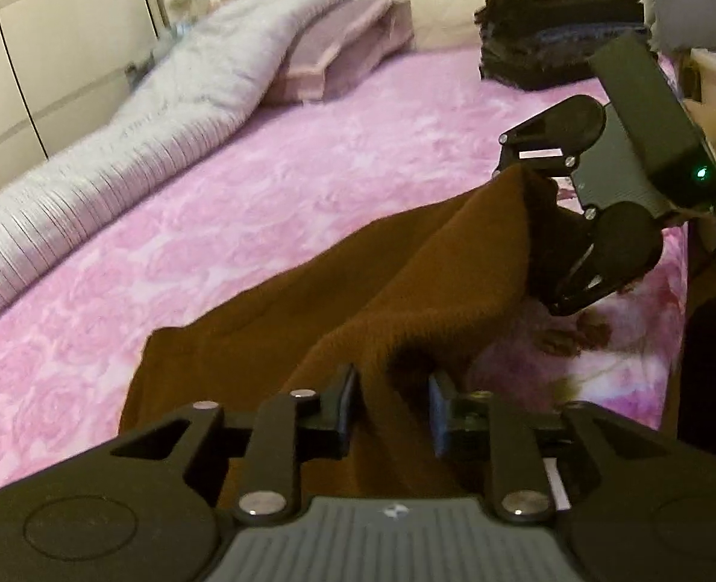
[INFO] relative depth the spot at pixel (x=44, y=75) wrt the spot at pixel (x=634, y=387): 1314 mm
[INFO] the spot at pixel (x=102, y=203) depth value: 699 mm
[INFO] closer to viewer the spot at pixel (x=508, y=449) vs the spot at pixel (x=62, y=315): the spot at pixel (x=508, y=449)
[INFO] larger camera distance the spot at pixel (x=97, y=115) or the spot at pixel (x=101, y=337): the spot at pixel (x=97, y=115)
